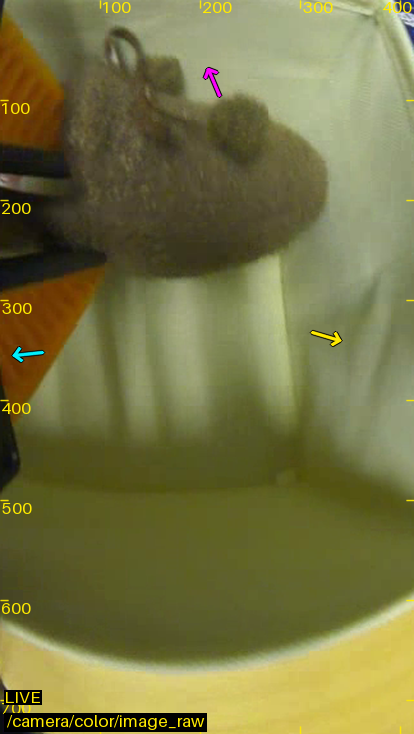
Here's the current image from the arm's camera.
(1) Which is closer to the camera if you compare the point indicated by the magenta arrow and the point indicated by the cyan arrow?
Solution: The point indicated by the cyan arrow
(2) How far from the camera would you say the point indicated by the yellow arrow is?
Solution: 18.8 cm
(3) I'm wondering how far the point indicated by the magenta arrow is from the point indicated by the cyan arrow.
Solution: 13.6 cm
